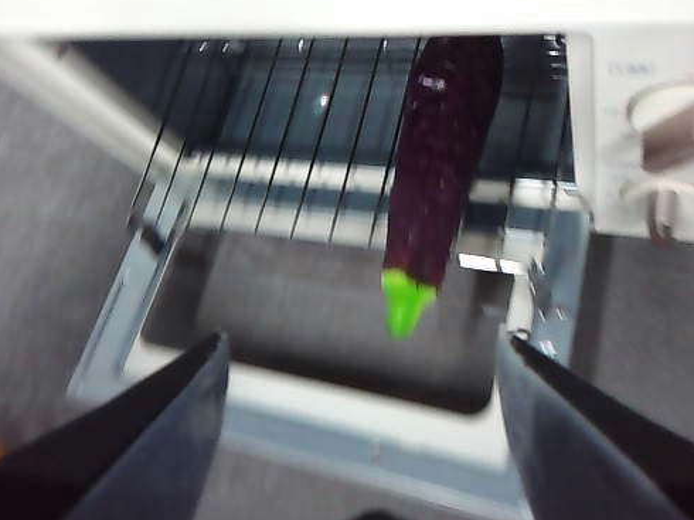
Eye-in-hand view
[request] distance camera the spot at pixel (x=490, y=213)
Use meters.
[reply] 0.357 metres
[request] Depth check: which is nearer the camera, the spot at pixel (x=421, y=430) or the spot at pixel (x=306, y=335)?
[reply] The spot at pixel (x=421, y=430)
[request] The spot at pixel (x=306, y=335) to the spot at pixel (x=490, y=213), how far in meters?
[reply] 0.144 metres
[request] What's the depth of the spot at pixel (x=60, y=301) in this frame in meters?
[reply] 0.494 metres
